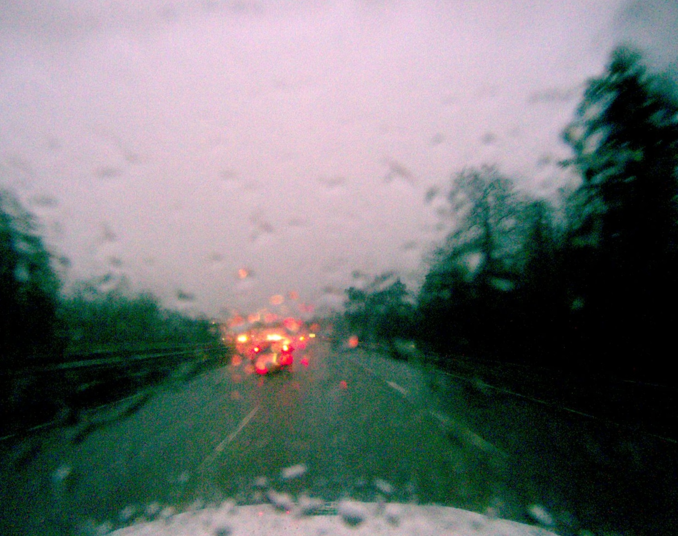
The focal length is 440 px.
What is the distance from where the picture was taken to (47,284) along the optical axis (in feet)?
120

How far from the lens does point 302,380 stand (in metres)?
16.0

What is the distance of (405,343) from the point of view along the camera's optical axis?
30.5 meters

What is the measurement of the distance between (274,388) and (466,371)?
8525 mm

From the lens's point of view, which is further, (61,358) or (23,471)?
(61,358)

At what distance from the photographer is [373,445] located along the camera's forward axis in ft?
19.5

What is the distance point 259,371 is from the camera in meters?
15.9

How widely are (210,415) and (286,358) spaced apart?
7.91 metres

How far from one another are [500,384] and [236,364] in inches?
360

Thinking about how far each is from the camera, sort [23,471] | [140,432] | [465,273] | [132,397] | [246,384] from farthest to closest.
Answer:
[465,273]
[246,384]
[132,397]
[140,432]
[23,471]

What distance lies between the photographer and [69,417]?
8264 mm

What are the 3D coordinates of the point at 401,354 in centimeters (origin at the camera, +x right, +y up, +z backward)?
(435, -589, -3044)

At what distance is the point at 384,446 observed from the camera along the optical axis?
5.83 metres

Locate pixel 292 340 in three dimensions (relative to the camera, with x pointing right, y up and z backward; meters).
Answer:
(-1.72, -2.66, -16.17)

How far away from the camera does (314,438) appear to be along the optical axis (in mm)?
6456

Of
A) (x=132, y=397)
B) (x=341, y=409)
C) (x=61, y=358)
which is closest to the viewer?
(x=341, y=409)

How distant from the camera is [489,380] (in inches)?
627

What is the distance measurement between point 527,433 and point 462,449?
1.86m

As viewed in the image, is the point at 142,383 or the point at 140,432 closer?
the point at 140,432

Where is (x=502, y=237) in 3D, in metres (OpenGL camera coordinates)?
(13.90, 2.36, -39.37)

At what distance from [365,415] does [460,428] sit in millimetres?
1983

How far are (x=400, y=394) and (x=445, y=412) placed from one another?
301 centimetres
